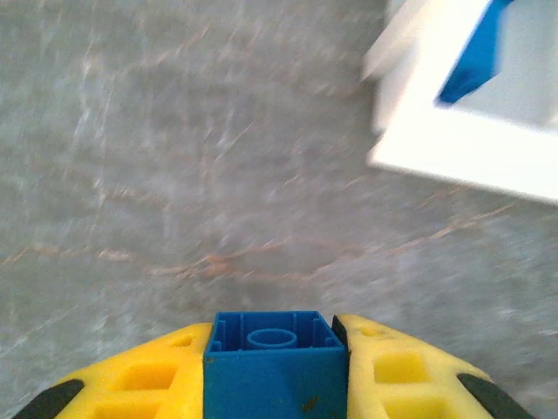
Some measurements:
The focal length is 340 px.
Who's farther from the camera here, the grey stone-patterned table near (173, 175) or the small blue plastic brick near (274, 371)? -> The grey stone-patterned table
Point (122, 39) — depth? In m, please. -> 0.158 m
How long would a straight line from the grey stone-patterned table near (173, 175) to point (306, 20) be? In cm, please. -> 10.6 cm
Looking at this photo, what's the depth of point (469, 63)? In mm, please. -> 149 mm
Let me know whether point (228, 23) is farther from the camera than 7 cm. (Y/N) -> Y
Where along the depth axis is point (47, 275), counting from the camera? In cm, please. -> 14.0 cm
